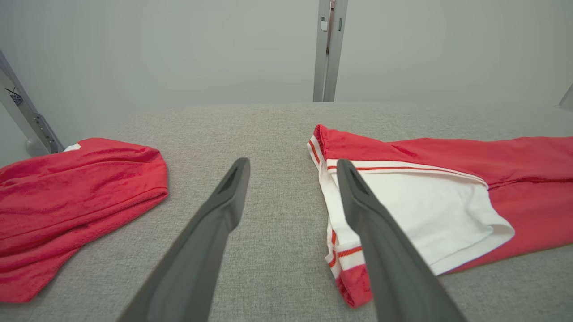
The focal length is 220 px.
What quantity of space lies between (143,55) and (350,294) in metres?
0.806

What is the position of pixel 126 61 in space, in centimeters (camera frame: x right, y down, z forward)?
(-49.7, -28.5, 66.2)

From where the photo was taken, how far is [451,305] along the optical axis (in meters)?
0.050

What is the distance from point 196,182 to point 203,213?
196mm

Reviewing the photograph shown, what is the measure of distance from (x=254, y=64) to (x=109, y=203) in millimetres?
595

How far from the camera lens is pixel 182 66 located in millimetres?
683

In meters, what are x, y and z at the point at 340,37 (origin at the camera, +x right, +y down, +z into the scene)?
(0.165, -0.354, 0.663)

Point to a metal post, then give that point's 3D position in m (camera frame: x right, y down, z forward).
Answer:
(333, 49), at (0.149, -0.325, 0.683)

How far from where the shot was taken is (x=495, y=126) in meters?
0.365

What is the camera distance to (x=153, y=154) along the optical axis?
0.900 feet

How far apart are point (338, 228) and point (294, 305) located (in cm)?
6.8

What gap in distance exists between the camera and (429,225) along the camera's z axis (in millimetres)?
184

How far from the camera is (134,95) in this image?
0.727 meters

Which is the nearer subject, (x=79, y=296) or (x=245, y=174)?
(x=245, y=174)

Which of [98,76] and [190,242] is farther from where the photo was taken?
[98,76]

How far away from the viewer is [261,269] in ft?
0.583

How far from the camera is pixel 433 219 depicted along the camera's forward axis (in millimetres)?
187

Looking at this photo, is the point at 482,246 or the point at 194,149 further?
the point at 194,149
